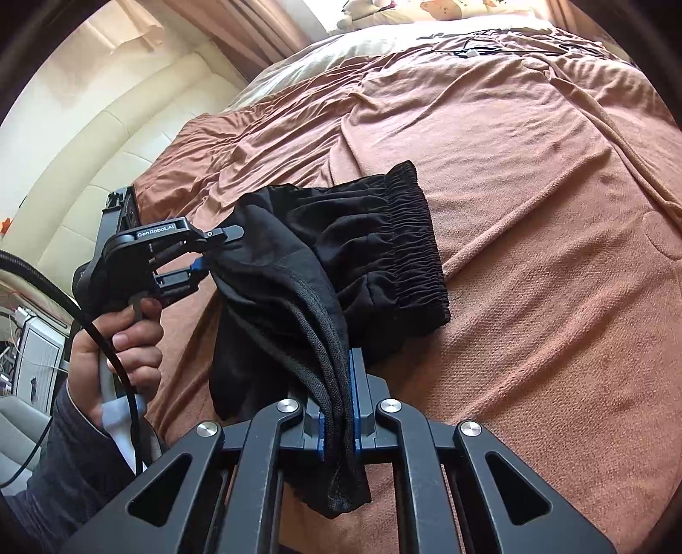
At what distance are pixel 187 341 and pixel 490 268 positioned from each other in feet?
0.91

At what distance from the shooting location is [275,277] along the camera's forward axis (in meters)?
0.12

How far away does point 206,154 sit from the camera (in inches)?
26.35

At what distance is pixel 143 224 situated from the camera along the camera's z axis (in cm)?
58.4

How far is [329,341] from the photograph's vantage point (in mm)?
103

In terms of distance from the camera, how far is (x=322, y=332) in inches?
4.16

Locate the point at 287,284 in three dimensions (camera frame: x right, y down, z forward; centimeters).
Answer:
(-2.2, -0.3, 11.8)

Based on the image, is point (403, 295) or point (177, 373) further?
point (177, 373)

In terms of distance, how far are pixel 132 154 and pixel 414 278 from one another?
1.39m

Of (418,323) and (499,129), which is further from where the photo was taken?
(499,129)

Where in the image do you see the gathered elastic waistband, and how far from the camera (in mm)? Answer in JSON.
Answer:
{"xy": [413, 238], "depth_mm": 142}

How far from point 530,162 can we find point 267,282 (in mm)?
210

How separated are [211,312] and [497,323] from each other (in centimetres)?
24.8

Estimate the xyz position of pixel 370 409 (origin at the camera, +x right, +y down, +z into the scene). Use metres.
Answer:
(0.010, 0.037, 0.078)

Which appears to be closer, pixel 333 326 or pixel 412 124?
pixel 333 326

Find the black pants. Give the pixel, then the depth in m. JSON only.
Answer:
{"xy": [341, 264], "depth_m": 0.152}

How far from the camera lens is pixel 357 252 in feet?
0.49

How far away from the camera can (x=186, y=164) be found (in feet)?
2.11

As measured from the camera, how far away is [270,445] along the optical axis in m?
0.06
